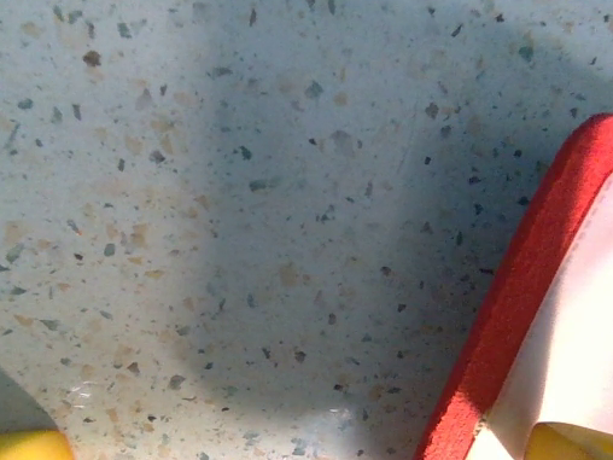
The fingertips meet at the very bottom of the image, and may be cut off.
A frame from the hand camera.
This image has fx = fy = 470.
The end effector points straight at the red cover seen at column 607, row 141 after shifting 52 millimeters right and 57 millimeters up.
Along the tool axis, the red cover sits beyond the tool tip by 12 millimeters.
